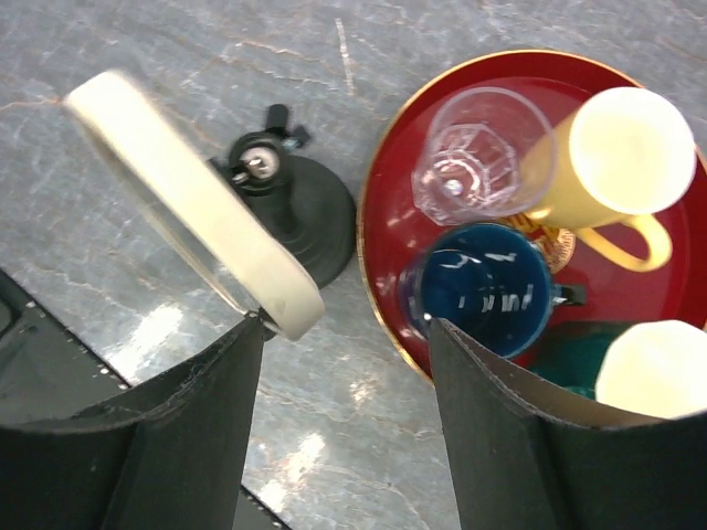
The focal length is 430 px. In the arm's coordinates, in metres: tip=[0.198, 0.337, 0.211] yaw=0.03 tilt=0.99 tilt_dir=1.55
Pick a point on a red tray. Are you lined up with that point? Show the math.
Red tray: at (558, 80)
Going straight down, the gripper lands at: (330, 321)
Gap right in the picture ≈ 0.197 m
Gap up in the picture ≈ 0.206 m
Picture right, in the arm's axes = (cos(yaw), sin(yaw)) = (cos(0.03), sin(0.03)) = (1.000, 0.030)
Picture up, in the arm's axes = (-sin(yaw), cos(yaw)) = (-0.030, 1.000)
Move = gap right × picture right + gap up × picture up = 0.197 × (1.000, 0.030) + 0.206 × (-0.030, 1.000) = (0.191, 0.212) m
New position = tip + move = (0.198, 0.337) + (0.191, 0.212) = (0.389, 0.549) m
Length of the move = √(0.191² + 0.212²) = 0.285 m
Lined up (within 0.02 m)? 0.285 ≥ 0.02, so no
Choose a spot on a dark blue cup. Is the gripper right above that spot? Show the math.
Dark blue cup: at (482, 278)
Going straight down, the gripper lands at: (330, 321)
Gap right in the picture ≈ 0.119 m
Gap up in the picture ≈ 0.032 m
Picture right, in the arm's axes = (cos(yaw), sin(yaw)) = (cos(0.03), sin(0.03)) = (1.000, 0.030)
Picture up, in the arm's axes = (-sin(yaw), cos(yaw)) = (-0.030, 1.000)
Move = gap right × picture right + gap up × picture up = 0.119 × (1.000, 0.030) + 0.032 × (-0.030, 1.000) = (0.118, 0.036) m
New position = tip + move = (0.198, 0.337) + (0.118, 0.036) = (0.316, 0.373) m
Length of the move = √(0.118² + 0.036²) = 0.123 m
Lined up (within 0.02 m)? 0.123 ≥ 0.02, so no
